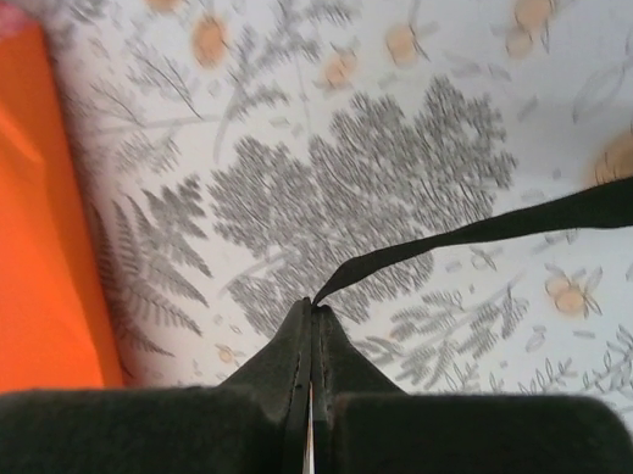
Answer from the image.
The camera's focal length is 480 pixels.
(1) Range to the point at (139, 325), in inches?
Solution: About 11.5in
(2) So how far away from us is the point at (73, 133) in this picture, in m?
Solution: About 0.279m
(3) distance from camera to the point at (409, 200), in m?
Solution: About 0.202m
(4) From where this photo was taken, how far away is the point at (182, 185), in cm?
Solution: About 25.3cm
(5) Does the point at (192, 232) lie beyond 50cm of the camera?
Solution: No
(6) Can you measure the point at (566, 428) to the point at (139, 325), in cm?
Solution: About 29.0cm
